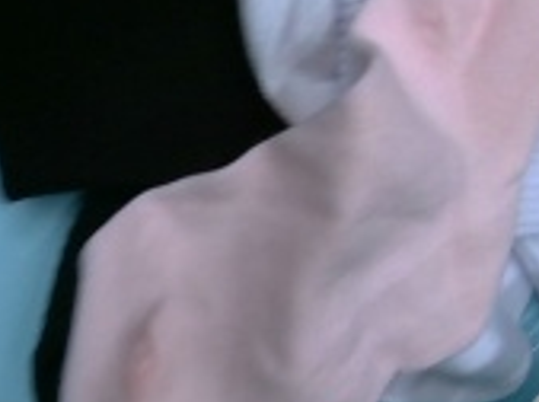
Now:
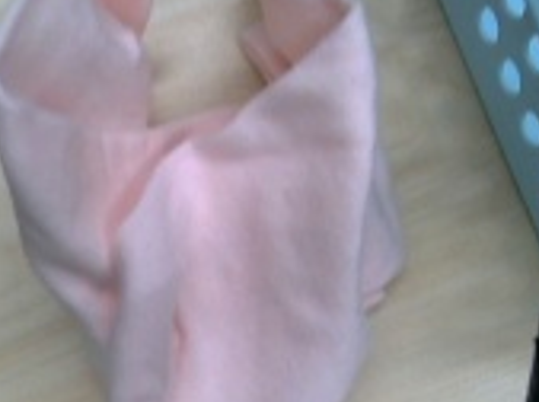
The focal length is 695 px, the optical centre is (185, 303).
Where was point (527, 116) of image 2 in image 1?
out of view
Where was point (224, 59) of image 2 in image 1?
out of view
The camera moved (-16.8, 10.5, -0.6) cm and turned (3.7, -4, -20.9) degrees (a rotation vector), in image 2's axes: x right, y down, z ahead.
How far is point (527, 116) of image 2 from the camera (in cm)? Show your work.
Match in image 1: out of view, so can't triangulate
Depth by eye ≈ 18.4 cm
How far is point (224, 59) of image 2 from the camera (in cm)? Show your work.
Match in image 1: out of view, so can't triangulate
Depth by eye ≈ 20.8 cm
